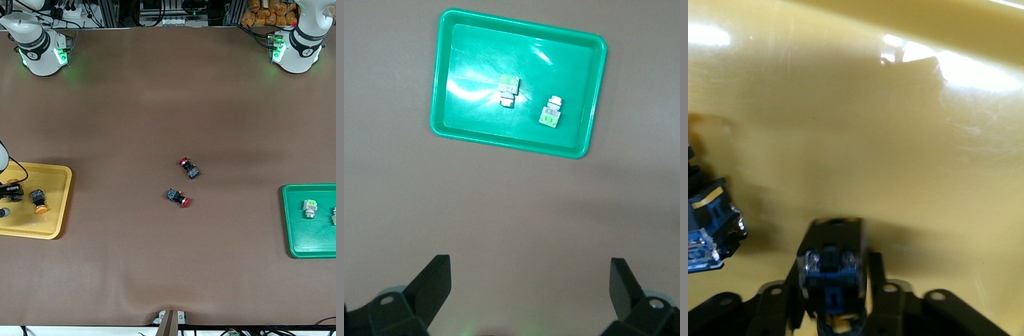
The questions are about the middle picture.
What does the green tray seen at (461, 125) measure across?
33.6 cm

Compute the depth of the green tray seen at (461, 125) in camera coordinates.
58.8 cm

